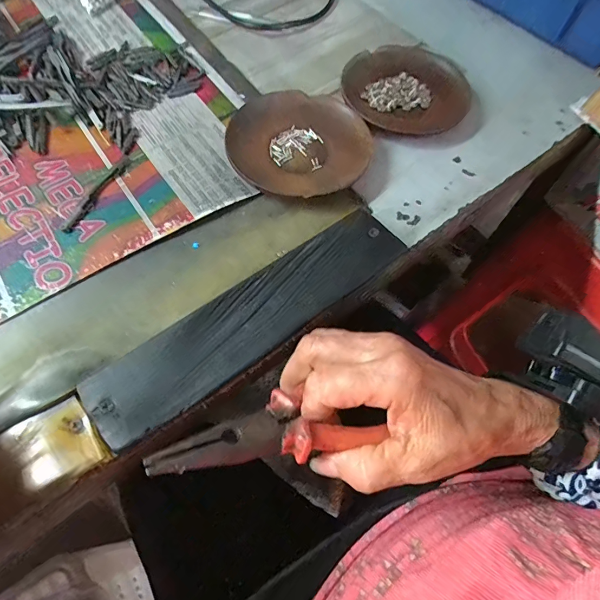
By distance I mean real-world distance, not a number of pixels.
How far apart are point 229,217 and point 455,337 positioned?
59.1cm

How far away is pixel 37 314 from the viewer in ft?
0.875

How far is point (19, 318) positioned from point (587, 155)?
1.688ft

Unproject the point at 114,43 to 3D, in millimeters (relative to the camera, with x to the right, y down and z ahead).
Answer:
(-181, -250, 400)

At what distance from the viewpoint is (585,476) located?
0.773ft

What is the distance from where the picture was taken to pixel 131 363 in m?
0.247

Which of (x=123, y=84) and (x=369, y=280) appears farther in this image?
(x=123, y=84)

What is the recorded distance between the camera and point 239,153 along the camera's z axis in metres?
0.320

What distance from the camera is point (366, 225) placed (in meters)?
0.300

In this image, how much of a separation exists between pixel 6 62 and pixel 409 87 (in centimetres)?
36.3

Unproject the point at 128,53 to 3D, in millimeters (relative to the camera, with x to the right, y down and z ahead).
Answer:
(-163, -235, 390)

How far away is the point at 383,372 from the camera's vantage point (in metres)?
0.198

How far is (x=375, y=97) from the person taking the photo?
14.48 inches

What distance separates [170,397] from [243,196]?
159 mm

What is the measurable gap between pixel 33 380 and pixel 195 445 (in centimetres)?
12.7

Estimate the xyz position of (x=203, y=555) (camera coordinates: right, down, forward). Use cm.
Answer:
(-9.8, 25.9, 41.5)

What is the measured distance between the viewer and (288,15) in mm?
436

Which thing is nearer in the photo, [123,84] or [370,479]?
[370,479]

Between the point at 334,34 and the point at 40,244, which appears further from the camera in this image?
the point at 334,34

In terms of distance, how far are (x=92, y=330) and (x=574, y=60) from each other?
0.525 m

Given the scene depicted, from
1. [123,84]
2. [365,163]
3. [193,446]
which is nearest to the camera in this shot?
[193,446]

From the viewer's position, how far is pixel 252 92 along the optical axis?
1.231 feet

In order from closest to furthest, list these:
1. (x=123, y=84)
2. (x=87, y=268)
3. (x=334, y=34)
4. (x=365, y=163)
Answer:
(x=87, y=268), (x=365, y=163), (x=123, y=84), (x=334, y=34)
